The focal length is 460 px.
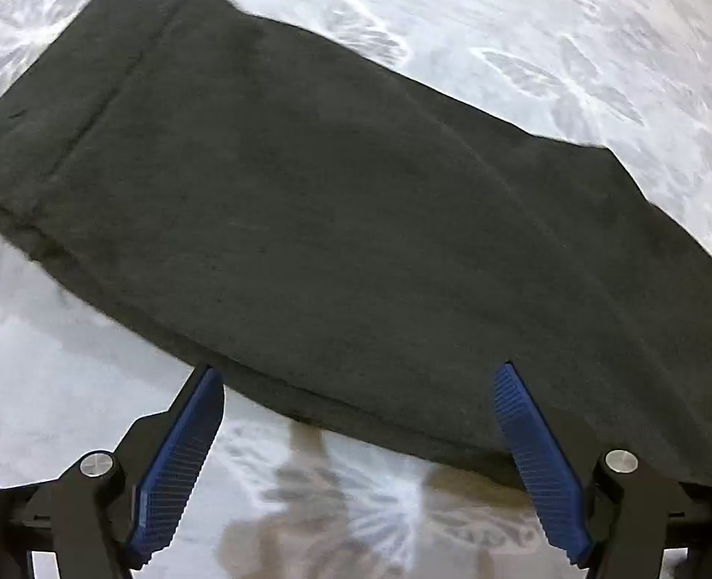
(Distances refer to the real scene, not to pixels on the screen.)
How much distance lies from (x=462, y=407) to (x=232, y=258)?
10.9cm

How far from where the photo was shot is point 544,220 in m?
0.222

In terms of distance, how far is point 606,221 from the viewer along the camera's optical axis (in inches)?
9.53

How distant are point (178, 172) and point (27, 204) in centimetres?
6.4

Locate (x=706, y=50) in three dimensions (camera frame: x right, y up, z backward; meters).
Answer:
(0.568, 0.372, -0.499)

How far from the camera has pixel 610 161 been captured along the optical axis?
0.250 metres

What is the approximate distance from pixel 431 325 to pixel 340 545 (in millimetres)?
96

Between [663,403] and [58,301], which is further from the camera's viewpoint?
[663,403]

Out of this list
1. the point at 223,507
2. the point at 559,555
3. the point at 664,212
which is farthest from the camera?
the point at 664,212

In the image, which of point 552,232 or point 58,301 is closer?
point 58,301

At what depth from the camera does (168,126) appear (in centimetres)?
17.1

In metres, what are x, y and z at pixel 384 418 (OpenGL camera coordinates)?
(0.011, -0.050, -0.171)

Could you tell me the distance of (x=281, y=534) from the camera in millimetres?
154

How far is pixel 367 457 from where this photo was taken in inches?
6.85

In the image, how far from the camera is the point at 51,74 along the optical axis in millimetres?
151

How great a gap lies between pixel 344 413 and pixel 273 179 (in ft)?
0.329

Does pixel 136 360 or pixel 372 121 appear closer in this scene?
pixel 136 360

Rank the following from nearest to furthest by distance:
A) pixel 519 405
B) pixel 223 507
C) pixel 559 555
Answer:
pixel 519 405, pixel 223 507, pixel 559 555

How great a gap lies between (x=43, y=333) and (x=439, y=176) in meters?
0.187

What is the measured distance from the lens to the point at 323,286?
18.0 centimetres

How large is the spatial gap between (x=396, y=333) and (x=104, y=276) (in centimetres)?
11.6

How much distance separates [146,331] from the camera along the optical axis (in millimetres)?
163

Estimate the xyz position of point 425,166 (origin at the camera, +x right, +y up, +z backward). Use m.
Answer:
(0.032, 0.057, -0.205)
